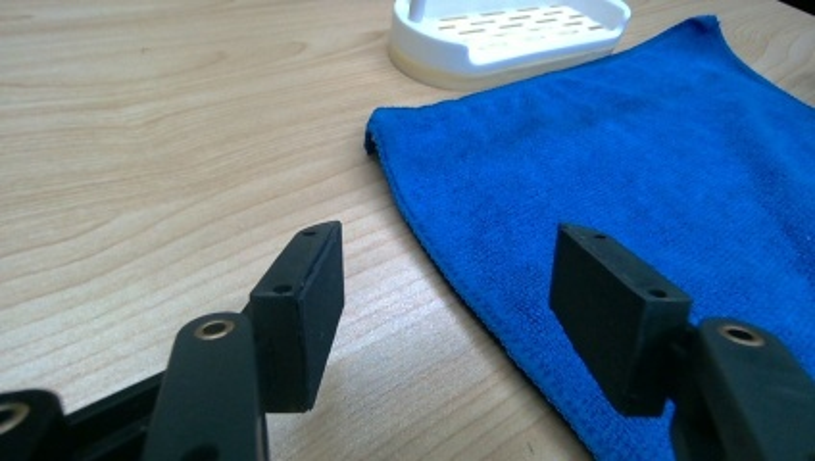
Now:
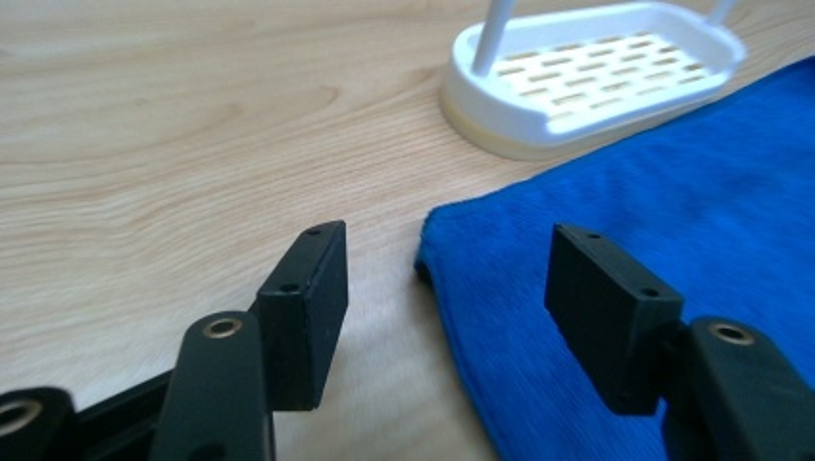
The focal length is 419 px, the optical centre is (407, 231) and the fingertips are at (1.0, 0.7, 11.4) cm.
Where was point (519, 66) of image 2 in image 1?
[451, 24]
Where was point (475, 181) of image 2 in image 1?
[415, 101]
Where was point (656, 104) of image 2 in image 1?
[564, 48]
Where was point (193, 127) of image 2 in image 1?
[188, 66]
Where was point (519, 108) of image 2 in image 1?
[448, 42]
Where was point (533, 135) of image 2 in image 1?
[460, 66]
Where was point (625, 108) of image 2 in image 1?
[538, 49]
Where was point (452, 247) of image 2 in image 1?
[394, 135]
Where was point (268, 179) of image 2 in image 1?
[251, 99]
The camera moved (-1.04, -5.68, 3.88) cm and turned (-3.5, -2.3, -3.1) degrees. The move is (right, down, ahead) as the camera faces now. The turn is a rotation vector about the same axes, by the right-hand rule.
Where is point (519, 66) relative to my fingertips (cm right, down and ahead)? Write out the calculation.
In image 1: (451, 24)
Lens distortion: small
Corrected for the turn = (451, 24) rotated by (3.5, 2.3, 3.1) degrees = (482, -7)
Shift in y = -7 − 66 = -73 px
Pixels from centre = -7 − 231 = -238 px
Depth = (focal length × move down − pixels from centre × move ahead) / shift = (419 × (-5.68) − (-238) × 3.88) / (-73) = (-2379.92 − (-923.44)) / (-73) = -1456.48 / (-73) = 20.0 cm
Right of the camera = (x − centre x) × depth / focal length = (519 − 407) × 20.0 / 419 = 5.3 cm
Down from the camera = (y − centre y) × depth / focal length = (66 − 231) × 20.0 / 419 = -7.9 cm
From the fingertips = (right, down, depth) − fingertips = (5.3, -7.9, 20.0) − (1.0, 0.7, 11.4) = (4.3, -8.6, 8.6) cm
If I closed now, would that point be between the fingertips? no
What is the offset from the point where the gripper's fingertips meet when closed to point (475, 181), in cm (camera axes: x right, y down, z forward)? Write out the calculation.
In image 1: (415, 101)
Lens distortion: small
Corrected for the turn = (415, 101) rotated by (3.5, 2.3, 3.1) degrees = (440, 73)
Shift in y = 73 − 181 = -108 px
Pixels from centre = 73 − 231 = -158 px
Depth = (focal length × move down − pixels from centre × move ahead) / shift = (419 × (-5.68) − (-158) × 3.88) / (-108) = (-2379.92 − (-613.04)) / (-108) = -1766.88 / (-108) = 16.4 cm
Right of the camera = (x − centre x) × depth / focal length = (475 − 407) × 16.4 / 419 = 2.7 cm
Down from the camera = (y − centre y) × depth / focal length = (181 − 231) × 16.4 / 419 = -2.0 cm
From the fingertips = (right, down, depth) − fingertips = (2.7, -2.0, 16.4) − (1.0, 0.7, 11.4) = (1.7, -2.7, 5.0) cm
If I closed now, would that point be between the fingertips? no
